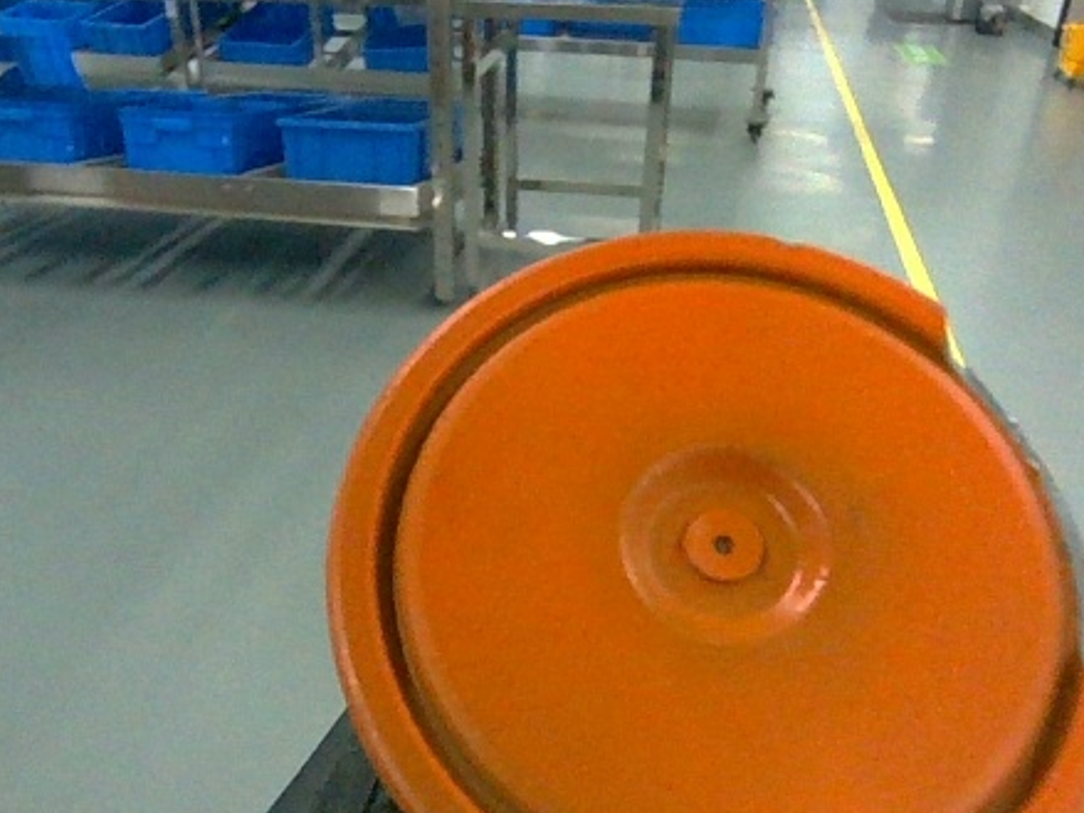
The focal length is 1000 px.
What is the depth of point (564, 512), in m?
0.068
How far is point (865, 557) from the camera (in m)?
0.067
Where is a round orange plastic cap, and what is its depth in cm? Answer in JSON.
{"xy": [702, 596], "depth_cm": 6.7}
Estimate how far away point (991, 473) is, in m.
0.066
